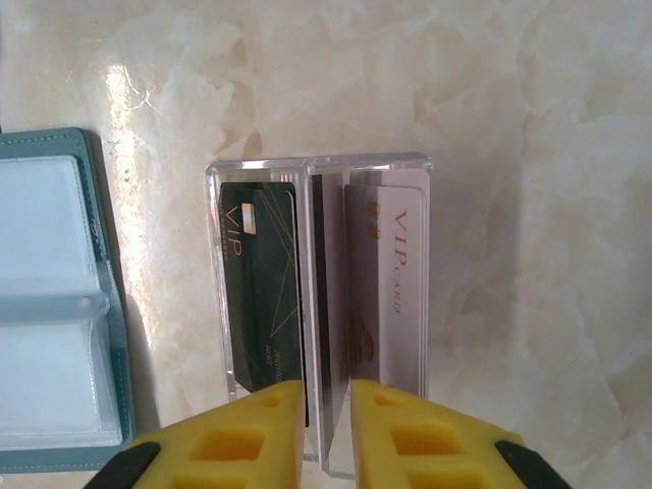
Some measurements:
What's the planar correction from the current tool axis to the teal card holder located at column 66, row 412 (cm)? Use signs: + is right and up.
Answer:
-11.5, -6.8
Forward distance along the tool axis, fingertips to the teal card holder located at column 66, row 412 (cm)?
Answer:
5.8
